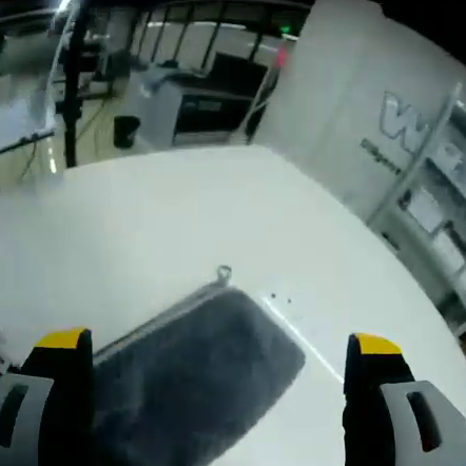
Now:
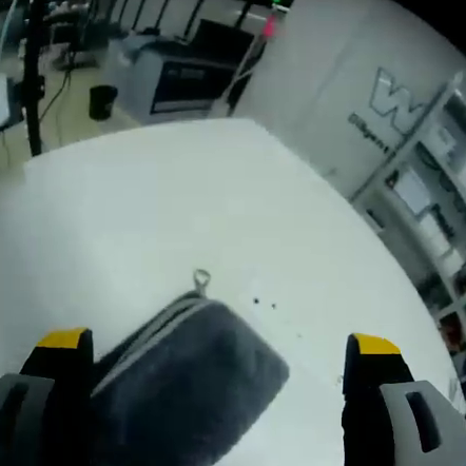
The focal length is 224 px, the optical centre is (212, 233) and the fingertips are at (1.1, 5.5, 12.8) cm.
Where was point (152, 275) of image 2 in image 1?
[179, 267]
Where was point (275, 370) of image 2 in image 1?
[290, 355]
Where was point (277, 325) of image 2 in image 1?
[293, 318]
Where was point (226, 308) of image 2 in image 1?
[245, 294]
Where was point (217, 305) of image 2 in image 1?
[237, 291]
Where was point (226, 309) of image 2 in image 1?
[245, 295]
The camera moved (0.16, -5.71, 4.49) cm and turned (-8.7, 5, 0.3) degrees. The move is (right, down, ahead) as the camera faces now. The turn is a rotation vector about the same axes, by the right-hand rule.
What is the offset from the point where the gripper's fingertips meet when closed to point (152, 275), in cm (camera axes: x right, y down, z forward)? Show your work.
Match in image 1: (179, 267)
Lens distortion: small
Without the rotation = (179, 267) rotated by (8.7, -5, -0.3) degrees = (159, 233)
Shift in y = 233 - 275 = -42 px
Pixels from centre = 233 - 233 = 0 px
Depth = (focal length * move down - pixels from centre * move ahead) / shift = (224 * (-5.71) - 0 * 4.49) / (-42) = (-1279.04 - 0) / (-42) = -1279.04 / (-42) = 30.5 cm
Right of the camera: about -8.5 cm
Down from the camera: about 5.9 cm
Offset = (right, down, depth) - fingertips = (-8.5, 5.9, 30.5) - (1.1, 5.5, 12.8) = (-9.6, 0.4, 17.7) cm
Is that point where the fingertips would close? no
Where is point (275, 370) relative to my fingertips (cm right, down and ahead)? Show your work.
Match in image 1: (290, 355)
Lens distortion: too large to triangulate
Depth: about 25.2 cm
Right of the camera: about 8.5 cm
Down from the camera: about 18.4 cm
Offset = (right, down, depth) - fingertips = (8.5, 18.4, 25.2) - (1.1, 5.5, 12.8) = (7.4, 12.9, 12.4) cm
Is that point where the fingertips would close? no
